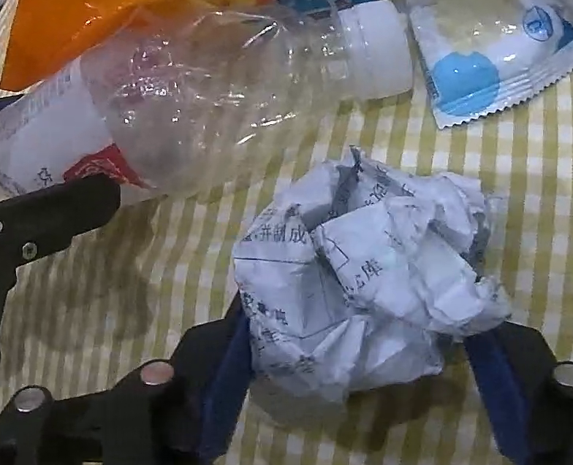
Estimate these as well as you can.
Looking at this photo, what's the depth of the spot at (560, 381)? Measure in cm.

about 6.6cm

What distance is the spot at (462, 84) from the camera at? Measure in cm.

about 12.2cm

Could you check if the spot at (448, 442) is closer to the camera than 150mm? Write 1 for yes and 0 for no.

1

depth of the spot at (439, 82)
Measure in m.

about 0.124m

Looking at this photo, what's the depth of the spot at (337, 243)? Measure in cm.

about 9.1cm

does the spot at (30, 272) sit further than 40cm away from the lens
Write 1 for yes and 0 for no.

0

